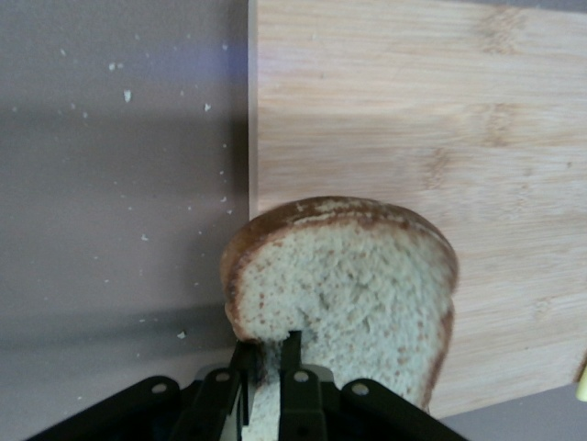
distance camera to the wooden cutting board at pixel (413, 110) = 14.3 centimeters
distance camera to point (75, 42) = 11.7 centimeters
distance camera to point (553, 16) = 14.4 centimeters
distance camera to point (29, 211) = 13.3 centimeters
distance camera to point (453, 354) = 21.3 centimeters
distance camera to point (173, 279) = 15.9 centimeters
